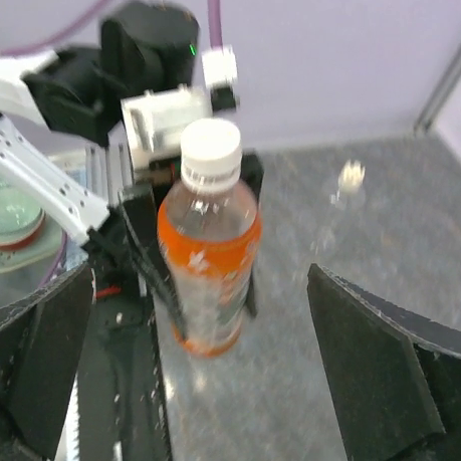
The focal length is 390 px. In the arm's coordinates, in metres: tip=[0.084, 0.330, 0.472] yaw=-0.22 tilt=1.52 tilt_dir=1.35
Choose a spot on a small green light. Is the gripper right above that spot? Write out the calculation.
Small green light: at (192, 49)
Spot straight below the gripper: (194, 449)
Gap right in the image ≈ -0.006 m
Gap up in the image ≈ 0.192 m
Image right, in the arm's axes = (cos(yaw), sin(yaw)) = (cos(-0.22), sin(-0.22)) = (0.976, -0.218)
Image up, in the arm's axes = (-sin(yaw), cos(yaw)) = (0.218, 0.976)
Move = gap right × image right + gap up × image up = -0.006 × (0.976, -0.218) + 0.192 × (0.218, 0.976) = (0.036, 0.189) m
Goal = tip + move = (0.084, 0.330) + (0.036, 0.189) = (0.120, 0.519) m
Distance to move = √(0.036² + 0.189²) = 0.192 m
Lined up (within 0.02 m)? 0.192 ≥ 0.02, so no
